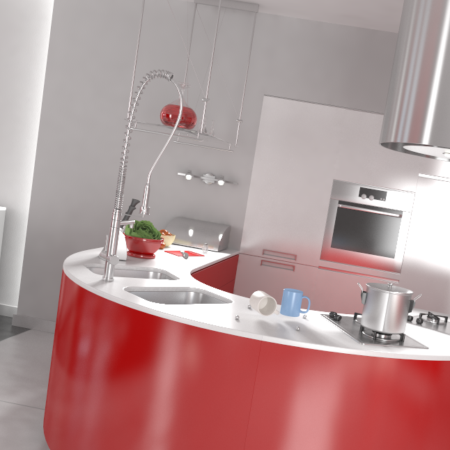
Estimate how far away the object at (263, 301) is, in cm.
243.8
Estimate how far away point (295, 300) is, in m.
2.469
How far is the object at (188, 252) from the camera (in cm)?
392.2
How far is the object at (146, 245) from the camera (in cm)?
351.1
